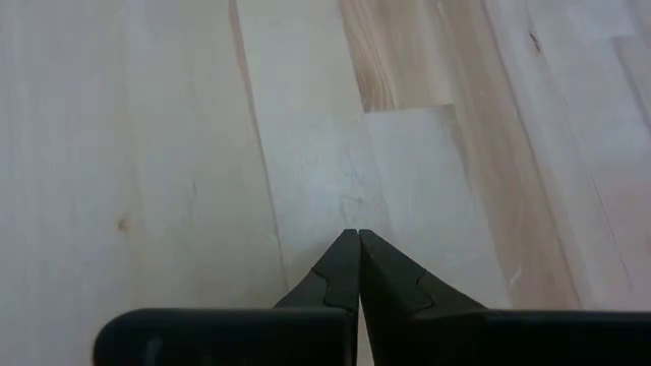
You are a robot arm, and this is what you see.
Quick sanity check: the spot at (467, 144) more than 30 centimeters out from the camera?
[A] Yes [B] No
[B] No

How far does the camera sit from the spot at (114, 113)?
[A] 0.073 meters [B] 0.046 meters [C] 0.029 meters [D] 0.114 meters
[D] 0.114 meters

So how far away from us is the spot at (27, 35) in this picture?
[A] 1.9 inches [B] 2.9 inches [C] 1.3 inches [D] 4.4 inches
[D] 4.4 inches

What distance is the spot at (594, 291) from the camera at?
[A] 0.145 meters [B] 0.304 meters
[A] 0.145 meters

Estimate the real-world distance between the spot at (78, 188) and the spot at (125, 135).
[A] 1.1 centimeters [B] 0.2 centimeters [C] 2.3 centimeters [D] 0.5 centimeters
[C] 2.3 centimeters

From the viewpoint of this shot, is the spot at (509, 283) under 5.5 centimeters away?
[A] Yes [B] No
[B] No

